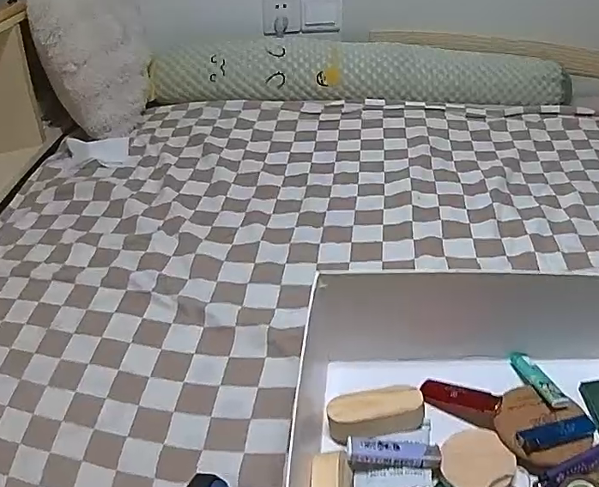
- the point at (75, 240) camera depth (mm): 751
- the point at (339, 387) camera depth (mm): 465
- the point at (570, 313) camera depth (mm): 421
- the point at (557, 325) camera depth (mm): 430
